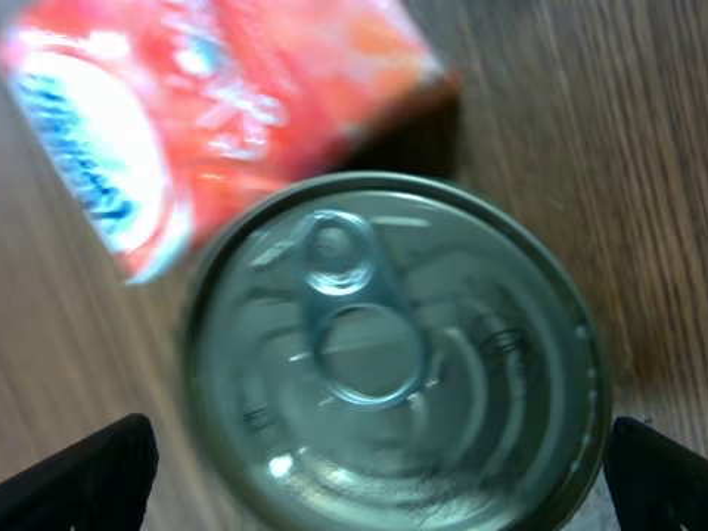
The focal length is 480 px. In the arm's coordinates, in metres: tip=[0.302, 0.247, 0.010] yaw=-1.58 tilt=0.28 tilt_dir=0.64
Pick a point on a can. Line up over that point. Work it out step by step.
Can: at (400, 385)
Spot straight below the gripper: (379, 439)
Gap right in the image ≈ 0.005 m
Gap up in the image ≈ 0.016 m
Image right, in the arm's axes = (cos(yaw), sin(yaw)) = (cos(-1.58), sin(-1.58)) = (-0.009, -1.000)
Image up, in the arm's axes = (-sin(yaw), cos(yaw)) = (1.000, -0.009)
Move = gap right * image right + gap up * image up = 0.005 * (-0.009, -1.000) + 0.016 * (1.000, -0.009) = (0.016, -0.005) m
Goal = tip + move = (0.302, 0.247) + (0.016, -0.005) = (0.318, 0.242) m
Distance to move = sqrt(0.016^2 + (-0.005)^2) = 0.017 m
Lined up before moving (within 0.02 m)? 0.017 < 0.02, so yes
